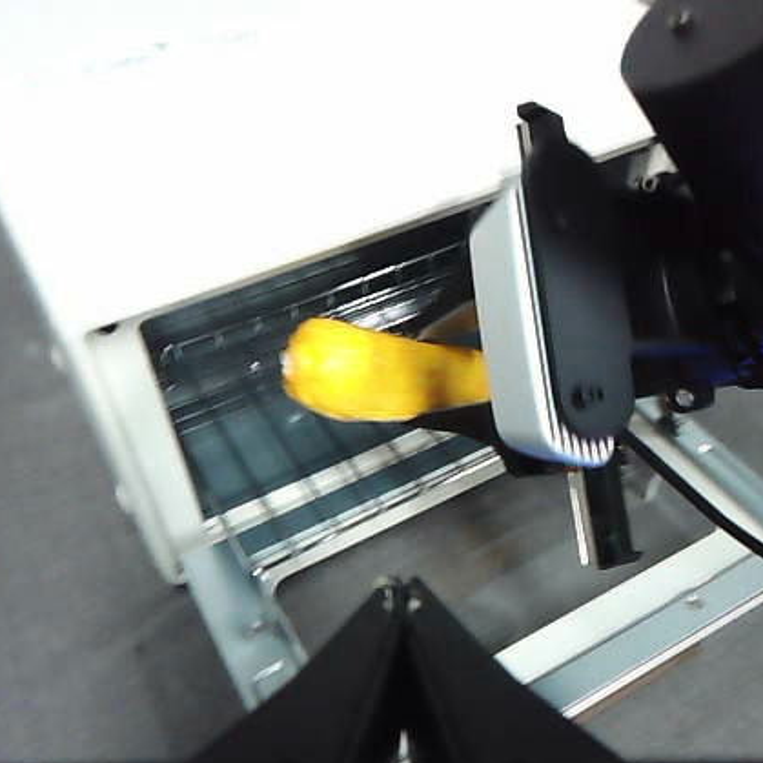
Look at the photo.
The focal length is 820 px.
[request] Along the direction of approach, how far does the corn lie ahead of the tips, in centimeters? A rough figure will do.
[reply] Looking down the gripper's axis, the fingertips are behind the corn by 16 centimeters.
